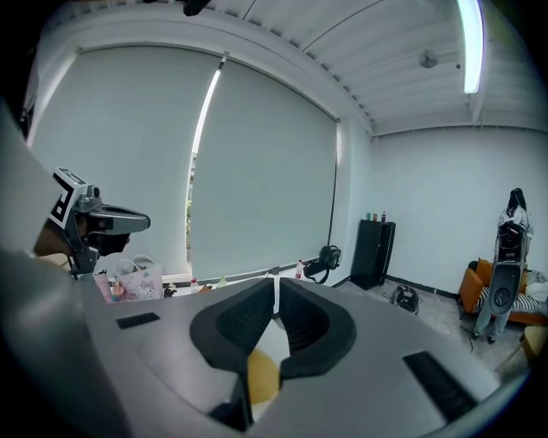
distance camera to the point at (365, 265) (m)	1.705
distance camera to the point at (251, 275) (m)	1.263
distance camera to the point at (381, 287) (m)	1.626
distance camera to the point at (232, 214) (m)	1.036
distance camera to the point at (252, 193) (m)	1.111
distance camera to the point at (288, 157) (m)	1.267
